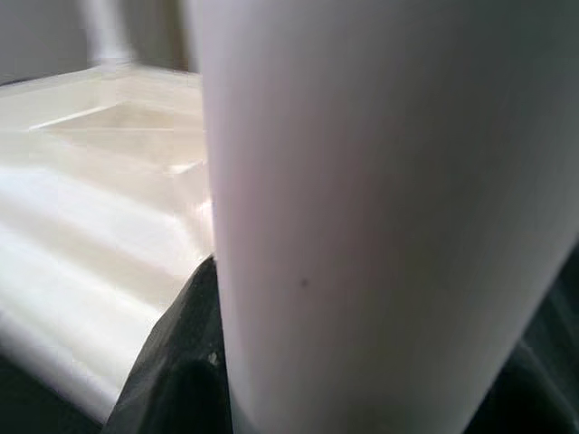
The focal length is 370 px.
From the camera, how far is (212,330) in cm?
6.1

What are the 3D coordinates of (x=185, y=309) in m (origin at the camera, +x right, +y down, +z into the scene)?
(-0.018, 0.017, 0.064)

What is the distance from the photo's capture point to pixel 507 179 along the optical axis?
45 mm

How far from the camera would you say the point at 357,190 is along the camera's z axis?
46mm

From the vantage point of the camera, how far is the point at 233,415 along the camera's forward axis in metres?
0.06

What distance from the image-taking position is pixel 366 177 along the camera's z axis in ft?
0.15

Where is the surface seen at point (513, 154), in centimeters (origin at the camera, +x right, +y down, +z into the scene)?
(2.7, -0.7, 4.4)

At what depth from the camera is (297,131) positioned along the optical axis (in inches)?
1.72

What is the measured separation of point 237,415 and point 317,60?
5.9 cm

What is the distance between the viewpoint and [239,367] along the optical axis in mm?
61

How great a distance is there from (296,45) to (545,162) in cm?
3.4

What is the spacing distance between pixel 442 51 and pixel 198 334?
53mm

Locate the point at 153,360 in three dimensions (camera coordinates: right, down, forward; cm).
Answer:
(-2.2, 2.4, 5.9)

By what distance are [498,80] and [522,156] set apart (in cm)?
1.1

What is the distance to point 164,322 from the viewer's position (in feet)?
0.21

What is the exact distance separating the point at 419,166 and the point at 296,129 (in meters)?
0.01

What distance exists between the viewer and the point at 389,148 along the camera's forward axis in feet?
0.14

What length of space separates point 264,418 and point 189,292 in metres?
0.03
